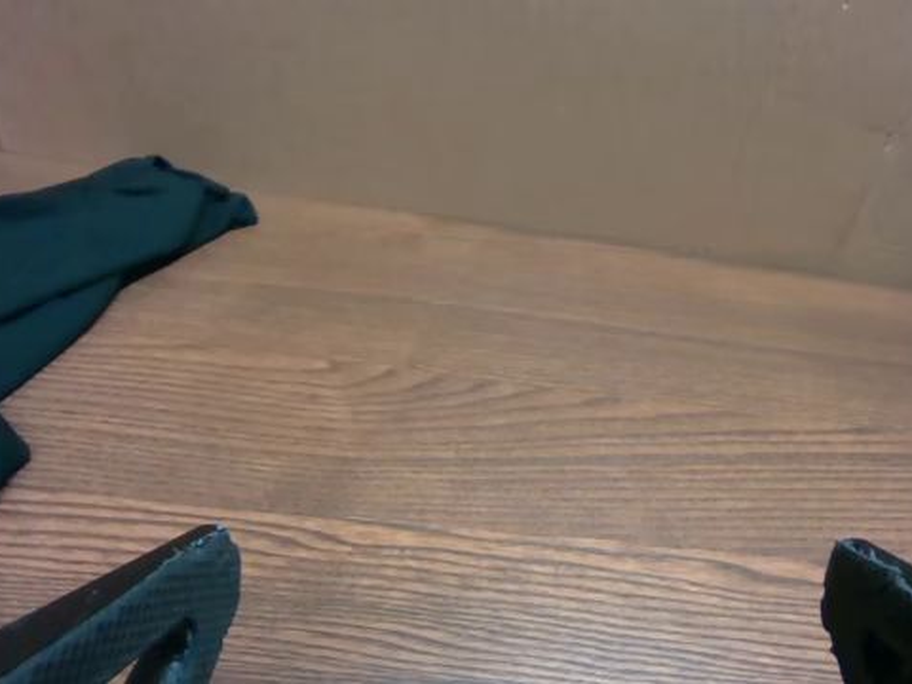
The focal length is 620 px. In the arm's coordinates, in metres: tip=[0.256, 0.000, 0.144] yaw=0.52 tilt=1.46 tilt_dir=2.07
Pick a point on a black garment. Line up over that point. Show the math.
Black garment: pixel (37, 253)
Spot straight below the gripper: below the image
Gap right in the image ≈ -0.290 m
Gap up in the image ≈ 0.288 m
Image right, in the arm's axes = (cos(yaw), sin(yaw)) = (cos(0.52), sin(0.52)) = (0.868, 0.497)
Image up, in the arm's axes = (-sin(yaw), cos(yaw)) = (-0.497, 0.868)
Move = gap right × image right + gap up × image up = -0.290 × (0.868, 0.497) + 0.288 × (-0.497, 0.868) = (-0.395, 0.106) m
Target = tip + move = (0.256, 0.000) + (-0.395, 0.106) = (-0.139, 0.106) m
Length of the move = √((-0.395)² + 0.106²) = 0.409 m
Lined up already (within 0.02 m)? 0.409 ≥ 0.02, so no
